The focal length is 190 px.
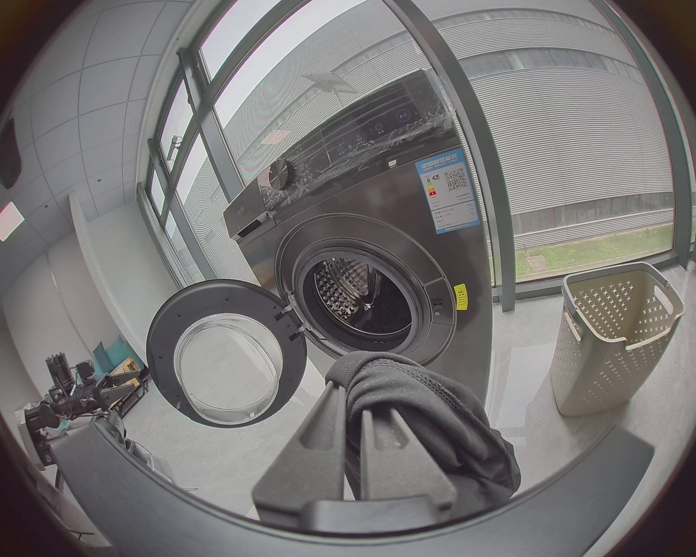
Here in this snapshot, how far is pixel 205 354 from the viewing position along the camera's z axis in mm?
394

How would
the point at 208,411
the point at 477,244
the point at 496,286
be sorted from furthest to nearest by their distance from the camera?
1. the point at 496,286
2. the point at 208,411
3. the point at 477,244

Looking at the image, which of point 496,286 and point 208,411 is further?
point 496,286

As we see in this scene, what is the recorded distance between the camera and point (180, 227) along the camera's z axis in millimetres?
1936

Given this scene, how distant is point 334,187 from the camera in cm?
29.8

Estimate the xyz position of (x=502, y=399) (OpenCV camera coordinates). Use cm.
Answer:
(50.6, 39.9, 44.0)

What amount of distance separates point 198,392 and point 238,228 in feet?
1.520

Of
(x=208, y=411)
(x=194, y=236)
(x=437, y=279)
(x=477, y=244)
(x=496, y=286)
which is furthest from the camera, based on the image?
(x=194, y=236)

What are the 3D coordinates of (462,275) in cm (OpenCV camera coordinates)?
(18.8, -0.4, 28.1)

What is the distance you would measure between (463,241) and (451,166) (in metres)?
0.109

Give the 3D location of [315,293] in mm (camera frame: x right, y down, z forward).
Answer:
(-98, 44, 556)

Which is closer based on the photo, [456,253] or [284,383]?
[456,253]

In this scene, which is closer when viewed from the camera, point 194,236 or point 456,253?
point 456,253

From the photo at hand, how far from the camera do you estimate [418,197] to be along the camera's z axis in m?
0.253

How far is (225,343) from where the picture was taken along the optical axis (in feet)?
1.370

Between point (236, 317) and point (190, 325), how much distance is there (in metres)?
0.122

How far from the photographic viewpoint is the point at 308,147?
0.281 meters

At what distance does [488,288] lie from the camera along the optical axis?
26.9 cm

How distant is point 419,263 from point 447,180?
0.457ft

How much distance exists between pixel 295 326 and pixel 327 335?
9.7 cm

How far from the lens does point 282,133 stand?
36.22 inches

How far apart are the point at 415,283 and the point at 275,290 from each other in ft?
1.304

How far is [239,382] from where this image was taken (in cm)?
44.8
